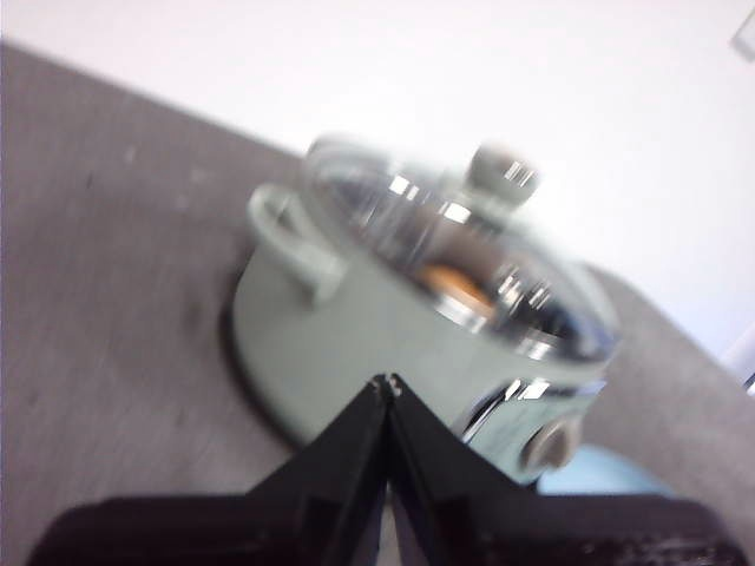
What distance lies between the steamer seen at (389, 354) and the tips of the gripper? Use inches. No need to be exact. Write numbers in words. five inches
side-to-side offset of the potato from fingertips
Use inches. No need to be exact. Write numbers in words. right: two inches
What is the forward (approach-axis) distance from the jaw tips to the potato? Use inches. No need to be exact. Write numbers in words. ten inches
